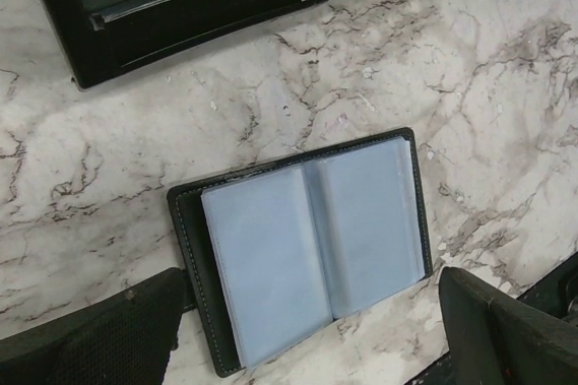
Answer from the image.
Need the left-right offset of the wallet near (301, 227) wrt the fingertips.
10 millimeters to the left

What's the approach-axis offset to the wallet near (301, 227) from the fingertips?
71 millimeters

